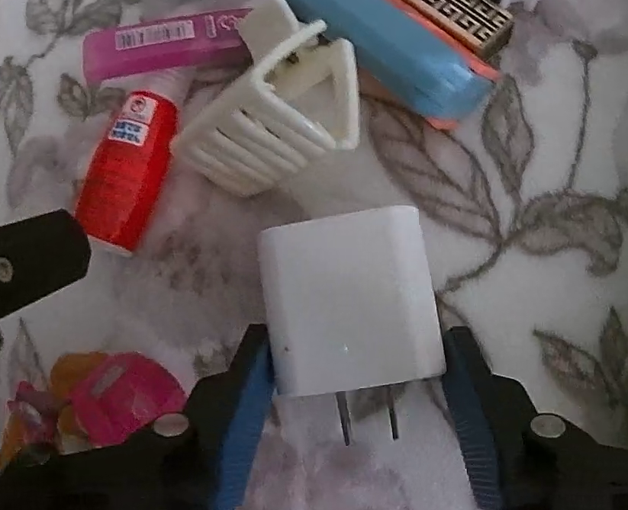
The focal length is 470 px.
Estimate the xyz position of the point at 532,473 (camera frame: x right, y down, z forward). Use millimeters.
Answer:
(36, 38, 68)

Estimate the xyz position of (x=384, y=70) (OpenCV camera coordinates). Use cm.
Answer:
(1.8, -4.8, 11.4)

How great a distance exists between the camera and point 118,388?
10.8 cm

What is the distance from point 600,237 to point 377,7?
9.3 centimetres

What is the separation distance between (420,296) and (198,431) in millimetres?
58

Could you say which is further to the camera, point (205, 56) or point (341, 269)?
point (205, 56)

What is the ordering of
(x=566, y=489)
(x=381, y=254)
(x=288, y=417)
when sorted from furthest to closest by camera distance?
(x=288, y=417) > (x=381, y=254) > (x=566, y=489)

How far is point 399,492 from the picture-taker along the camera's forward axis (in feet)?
0.393

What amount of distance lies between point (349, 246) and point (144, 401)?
0.064 meters

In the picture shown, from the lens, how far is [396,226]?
10.8 centimetres

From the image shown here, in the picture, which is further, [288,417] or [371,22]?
[288,417]

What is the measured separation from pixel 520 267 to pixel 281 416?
0.081 metres

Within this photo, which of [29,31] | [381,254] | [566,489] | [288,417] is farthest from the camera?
[29,31]

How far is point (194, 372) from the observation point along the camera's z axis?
13.9cm

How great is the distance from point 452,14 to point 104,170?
12.1 cm

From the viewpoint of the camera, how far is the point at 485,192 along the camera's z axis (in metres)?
0.132

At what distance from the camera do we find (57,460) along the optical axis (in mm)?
72

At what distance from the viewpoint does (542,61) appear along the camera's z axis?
0.135 meters

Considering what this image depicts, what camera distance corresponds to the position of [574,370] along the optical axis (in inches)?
4.57

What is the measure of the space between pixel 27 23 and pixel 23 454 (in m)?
0.224

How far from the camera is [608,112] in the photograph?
127 millimetres

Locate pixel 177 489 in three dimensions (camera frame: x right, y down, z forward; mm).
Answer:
(-24, 40, 70)
